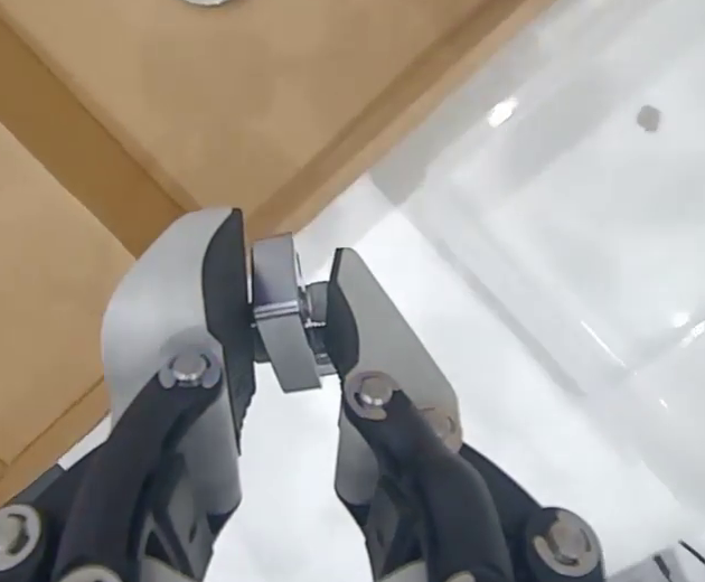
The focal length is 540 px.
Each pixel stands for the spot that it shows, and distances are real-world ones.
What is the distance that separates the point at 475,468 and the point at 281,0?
9.47 inches

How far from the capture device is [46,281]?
25.5cm

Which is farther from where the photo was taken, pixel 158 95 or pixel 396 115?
pixel 158 95

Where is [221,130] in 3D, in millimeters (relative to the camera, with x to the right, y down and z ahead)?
(-69, -85, 274)

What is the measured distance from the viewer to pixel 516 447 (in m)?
0.350

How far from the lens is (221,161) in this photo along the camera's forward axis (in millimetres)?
280

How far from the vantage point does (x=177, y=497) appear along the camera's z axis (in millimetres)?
83

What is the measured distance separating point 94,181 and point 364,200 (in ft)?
0.457

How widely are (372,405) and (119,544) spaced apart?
0.043 m

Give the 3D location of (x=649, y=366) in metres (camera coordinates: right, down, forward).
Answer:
(0.166, 0.042, 0.334)

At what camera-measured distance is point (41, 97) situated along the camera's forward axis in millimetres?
241

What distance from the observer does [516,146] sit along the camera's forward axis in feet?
0.942

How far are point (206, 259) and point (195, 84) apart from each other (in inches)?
7.52

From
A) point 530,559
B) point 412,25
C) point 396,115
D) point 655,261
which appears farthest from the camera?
point 655,261

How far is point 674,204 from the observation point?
0.989ft

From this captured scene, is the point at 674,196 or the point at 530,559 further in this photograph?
the point at 674,196

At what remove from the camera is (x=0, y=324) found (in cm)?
27.9

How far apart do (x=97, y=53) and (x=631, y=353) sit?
337 millimetres

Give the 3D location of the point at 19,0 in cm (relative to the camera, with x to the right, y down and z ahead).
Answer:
(-17.3, -15.3, 24.4)

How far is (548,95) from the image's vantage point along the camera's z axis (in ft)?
0.915

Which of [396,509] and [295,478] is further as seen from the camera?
[295,478]

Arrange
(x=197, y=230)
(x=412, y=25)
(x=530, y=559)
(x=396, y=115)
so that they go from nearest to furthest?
(x=530, y=559)
(x=197, y=230)
(x=396, y=115)
(x=412, y=25)

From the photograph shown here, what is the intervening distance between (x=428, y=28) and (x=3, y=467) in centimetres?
36.8
